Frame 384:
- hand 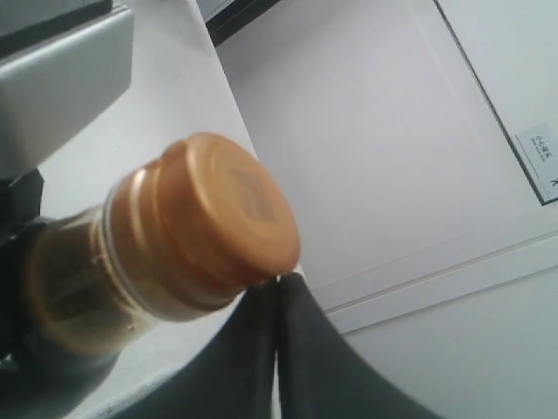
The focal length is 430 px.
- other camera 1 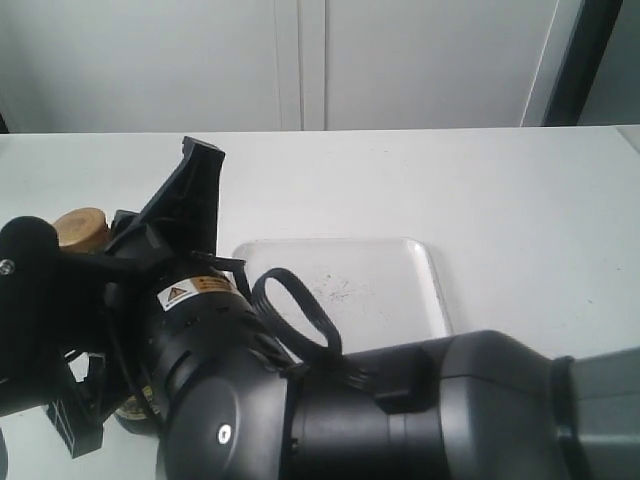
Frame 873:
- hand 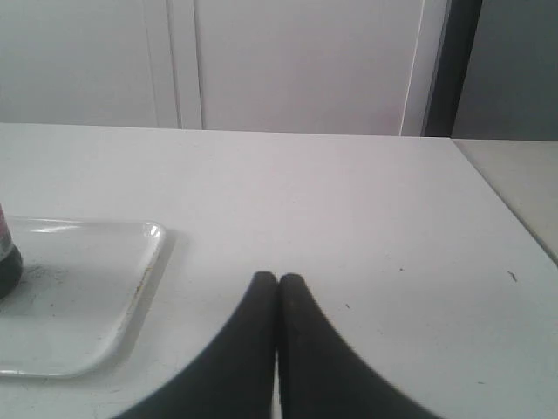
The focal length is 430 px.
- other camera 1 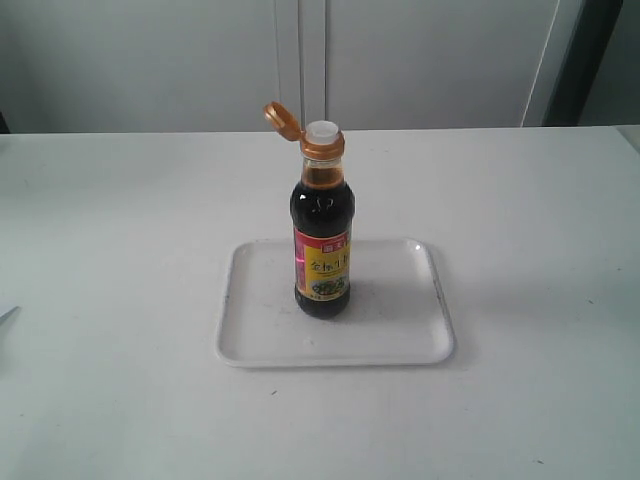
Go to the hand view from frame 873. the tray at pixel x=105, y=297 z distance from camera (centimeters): 37.6
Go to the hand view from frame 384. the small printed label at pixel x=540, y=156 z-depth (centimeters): 83.1
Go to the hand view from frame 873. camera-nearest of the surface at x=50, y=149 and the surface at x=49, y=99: surface at x=50, y=149
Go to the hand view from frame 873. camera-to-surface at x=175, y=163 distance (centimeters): 61.7
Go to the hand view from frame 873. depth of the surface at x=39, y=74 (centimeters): 75.2
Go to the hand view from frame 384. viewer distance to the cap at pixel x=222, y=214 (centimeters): 9.2
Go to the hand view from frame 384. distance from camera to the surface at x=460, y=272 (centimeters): 89.7
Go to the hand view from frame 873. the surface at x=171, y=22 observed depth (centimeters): 71.2
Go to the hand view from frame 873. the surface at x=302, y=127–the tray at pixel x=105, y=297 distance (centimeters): 50.0
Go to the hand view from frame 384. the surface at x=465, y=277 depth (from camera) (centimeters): 89.2
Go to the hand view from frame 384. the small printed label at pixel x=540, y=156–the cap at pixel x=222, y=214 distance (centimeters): 90.4
